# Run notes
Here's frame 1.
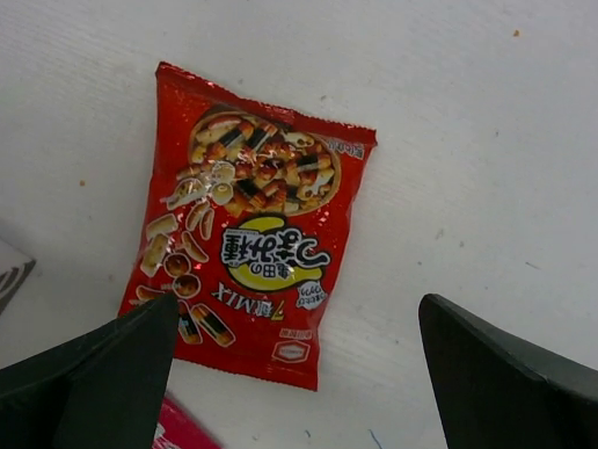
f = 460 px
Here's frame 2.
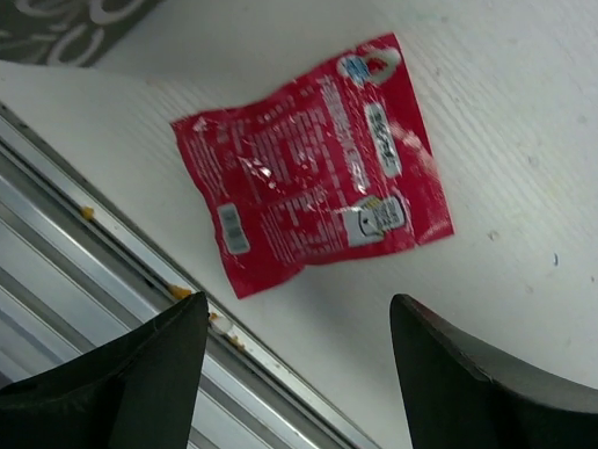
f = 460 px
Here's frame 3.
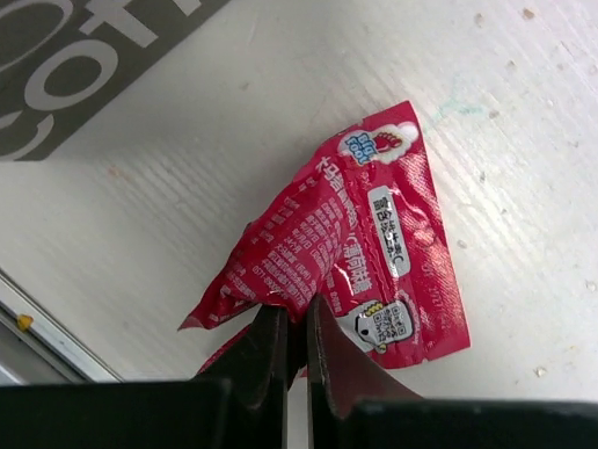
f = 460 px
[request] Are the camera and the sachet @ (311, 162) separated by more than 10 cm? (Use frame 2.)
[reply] Yes
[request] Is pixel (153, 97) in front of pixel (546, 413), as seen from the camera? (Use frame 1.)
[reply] No
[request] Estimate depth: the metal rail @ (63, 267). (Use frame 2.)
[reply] About 22.2 cm
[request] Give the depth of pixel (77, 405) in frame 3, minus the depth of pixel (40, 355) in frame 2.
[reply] -20.3 cm
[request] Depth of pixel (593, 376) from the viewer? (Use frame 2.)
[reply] About 21.3 cm
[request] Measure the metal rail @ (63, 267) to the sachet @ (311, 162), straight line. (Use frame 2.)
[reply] About 13.3 cm
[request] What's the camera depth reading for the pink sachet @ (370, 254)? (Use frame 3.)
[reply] About 14.4 cm
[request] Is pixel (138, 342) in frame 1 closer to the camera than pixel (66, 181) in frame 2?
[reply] Yes
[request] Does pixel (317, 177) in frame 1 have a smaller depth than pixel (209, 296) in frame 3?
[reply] No
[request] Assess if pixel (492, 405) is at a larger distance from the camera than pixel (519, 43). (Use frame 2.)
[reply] No
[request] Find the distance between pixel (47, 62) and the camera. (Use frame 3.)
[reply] About 10.7 cm
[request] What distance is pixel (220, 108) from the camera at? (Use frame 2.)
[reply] About 20.2 cm
